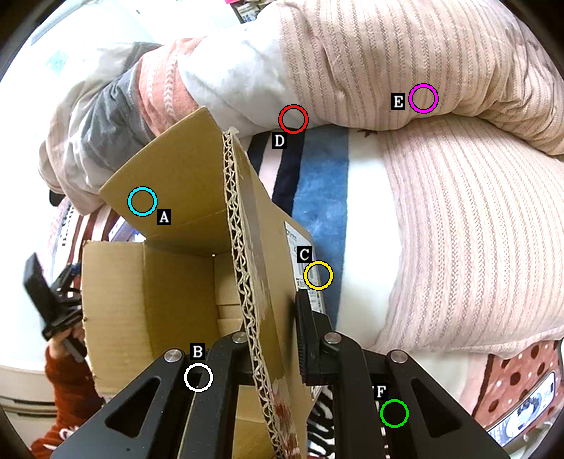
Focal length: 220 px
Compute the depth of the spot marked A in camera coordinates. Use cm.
15.1 cm
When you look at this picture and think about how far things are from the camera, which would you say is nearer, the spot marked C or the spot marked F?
the spot marked F
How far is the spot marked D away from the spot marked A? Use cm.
19.8 cm
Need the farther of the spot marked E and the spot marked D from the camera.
the spot marked D
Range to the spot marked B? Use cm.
6.5 cm
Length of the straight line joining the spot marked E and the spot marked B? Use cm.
27.3 cm
